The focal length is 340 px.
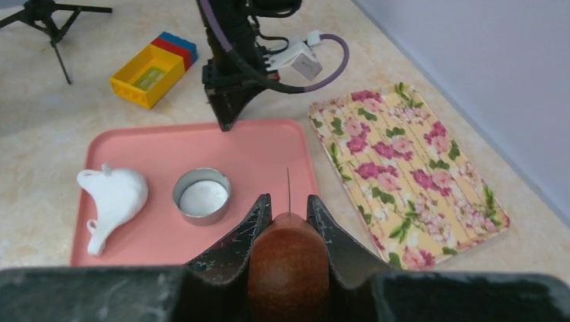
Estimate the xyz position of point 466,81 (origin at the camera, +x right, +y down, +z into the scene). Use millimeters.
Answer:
(325, -142, 580)

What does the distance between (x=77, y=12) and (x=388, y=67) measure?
22.02 inches

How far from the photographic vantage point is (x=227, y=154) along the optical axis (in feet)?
1.64

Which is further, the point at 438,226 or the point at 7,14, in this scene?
the point at 7,14

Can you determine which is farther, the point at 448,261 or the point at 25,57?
the point at 25,57

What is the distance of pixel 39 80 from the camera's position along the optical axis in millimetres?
537

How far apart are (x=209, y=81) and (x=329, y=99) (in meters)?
0.23

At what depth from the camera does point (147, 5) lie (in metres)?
0.66

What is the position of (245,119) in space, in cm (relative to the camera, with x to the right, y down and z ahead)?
(-6.1, -6.6, 53.5)

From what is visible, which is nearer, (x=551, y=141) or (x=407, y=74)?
(x=551, y=141)

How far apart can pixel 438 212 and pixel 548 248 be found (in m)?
0.17

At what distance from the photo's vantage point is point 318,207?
0.12 m

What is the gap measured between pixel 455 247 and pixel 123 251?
43.2 cm

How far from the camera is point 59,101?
1.706ft

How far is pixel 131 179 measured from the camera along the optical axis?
0.43m

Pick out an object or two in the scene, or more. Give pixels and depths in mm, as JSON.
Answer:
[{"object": "dough", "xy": [113, 197], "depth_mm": 424}, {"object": "round white dumpling wrapper", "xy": [203, 196], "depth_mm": 453}]

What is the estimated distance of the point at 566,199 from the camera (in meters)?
0.50

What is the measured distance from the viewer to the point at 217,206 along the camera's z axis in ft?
1.47
